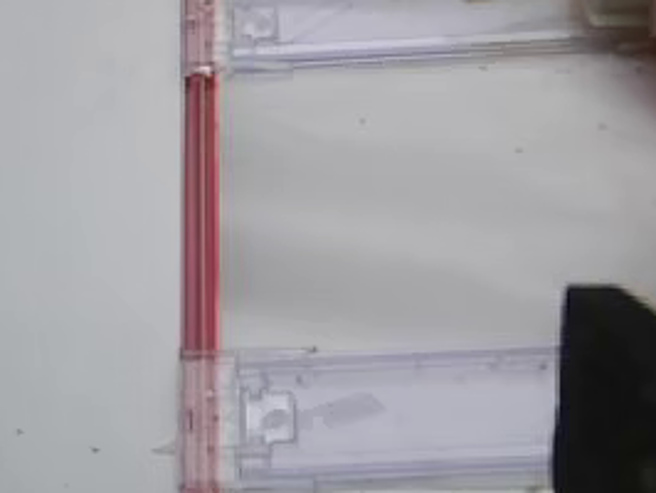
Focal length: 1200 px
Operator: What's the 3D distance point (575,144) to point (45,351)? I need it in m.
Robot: About 0.172 metres, straight-line.
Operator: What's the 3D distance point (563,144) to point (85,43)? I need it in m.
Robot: About 0.160 metres, straight-line.
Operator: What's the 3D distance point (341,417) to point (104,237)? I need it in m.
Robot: About 0.090 metres, straight-line.
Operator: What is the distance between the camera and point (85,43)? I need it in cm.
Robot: Roughly 39.7 centimetres.
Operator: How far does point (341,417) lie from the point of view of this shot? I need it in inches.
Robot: Maybe 13.4 inches.
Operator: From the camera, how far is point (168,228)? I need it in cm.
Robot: Point (168,228) sits about 36.7 centimetres away.
